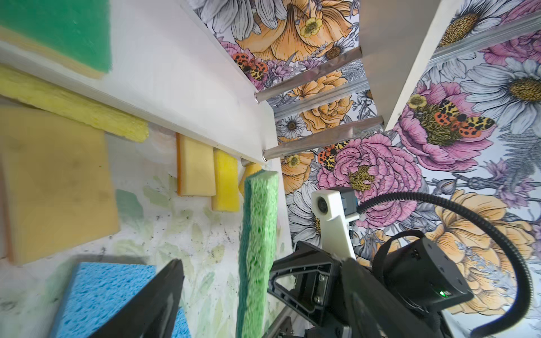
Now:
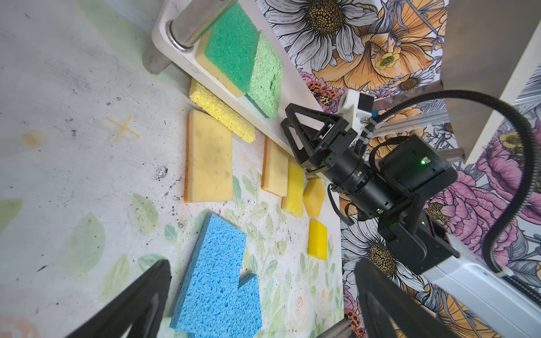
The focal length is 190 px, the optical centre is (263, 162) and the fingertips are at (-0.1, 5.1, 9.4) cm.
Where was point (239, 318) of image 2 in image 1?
out of view
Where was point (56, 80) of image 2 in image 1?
out of view
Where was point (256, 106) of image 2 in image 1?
[137, 90]
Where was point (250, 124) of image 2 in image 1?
[131, 116]
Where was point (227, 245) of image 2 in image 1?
[120, 296]
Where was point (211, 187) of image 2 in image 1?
[69, 225]
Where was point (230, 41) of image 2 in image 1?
out of view
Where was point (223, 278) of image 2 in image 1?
out of view
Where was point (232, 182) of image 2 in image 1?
[117, 203]
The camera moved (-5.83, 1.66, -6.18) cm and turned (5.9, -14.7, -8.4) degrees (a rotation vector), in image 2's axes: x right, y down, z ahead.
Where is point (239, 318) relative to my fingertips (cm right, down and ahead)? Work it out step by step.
Same point in image 1: out of view, so can't triangulate
Estimated depth: about 27.3 cm
Right of the camera: about -3.5 cm
Down from the camera: about 21.0 cm
From the fingertips = (right, down, depth) - fingertips = (-3.5, 21.0, 27.3) - (-0.1, 5.1, 9.4) = (-3.4, 15.9, 17.9) cm
Between the fingers? no
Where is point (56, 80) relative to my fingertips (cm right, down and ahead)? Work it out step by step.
Same point in image 1: out of view, so can't triangulate
Estimated depth: about 16.7 cm
Right of the camera: about -18.3 cm
Down from the camera: about -6.7 cm
From the fingertips = (right, down, depth) - fingertips = (-18.3, -6.7, 16.7) - (-0.1, 5.1, 9.4) = (-18.2, -11.8, 7.3) cm
Between the fingers? no
